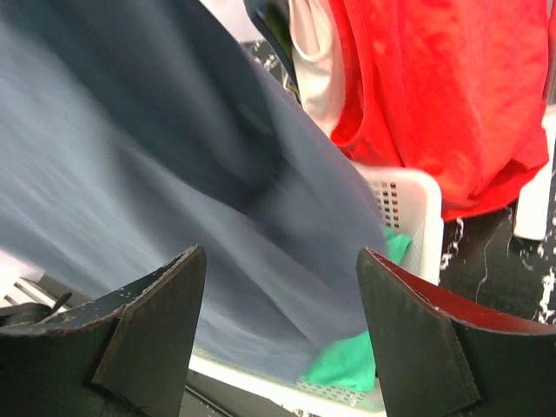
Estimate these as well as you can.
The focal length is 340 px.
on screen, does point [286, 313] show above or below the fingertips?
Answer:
below
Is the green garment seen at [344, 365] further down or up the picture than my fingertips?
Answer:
down
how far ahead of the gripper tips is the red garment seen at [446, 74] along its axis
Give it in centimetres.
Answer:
20.2 centimetres
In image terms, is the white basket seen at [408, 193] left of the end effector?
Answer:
no
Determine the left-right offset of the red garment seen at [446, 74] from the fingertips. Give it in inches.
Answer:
right 5.8 inches
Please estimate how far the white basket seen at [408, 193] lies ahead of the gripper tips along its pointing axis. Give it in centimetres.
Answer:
18.8 centimetres
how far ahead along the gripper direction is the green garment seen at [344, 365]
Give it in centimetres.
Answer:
1.7 centimetres
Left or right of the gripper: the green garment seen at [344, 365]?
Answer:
right
